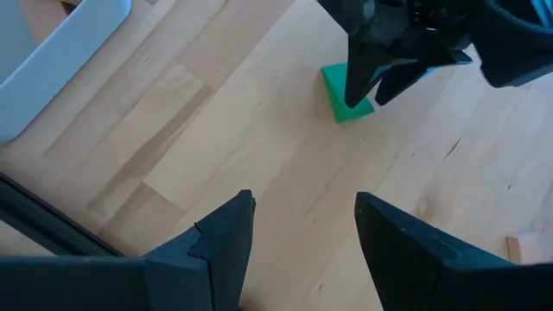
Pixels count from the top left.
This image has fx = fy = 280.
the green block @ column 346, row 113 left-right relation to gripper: Right
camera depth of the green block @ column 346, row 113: 27.5 centimeters
